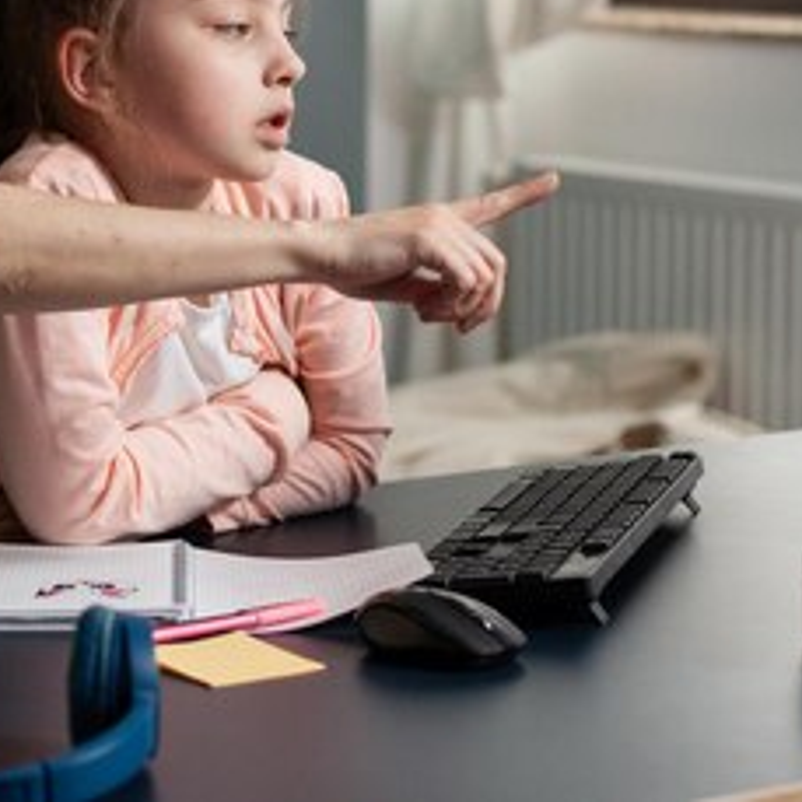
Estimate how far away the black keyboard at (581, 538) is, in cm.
160.4
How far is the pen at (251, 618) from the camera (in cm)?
146.8
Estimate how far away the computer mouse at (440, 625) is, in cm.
138.0
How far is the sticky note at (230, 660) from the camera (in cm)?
138.7
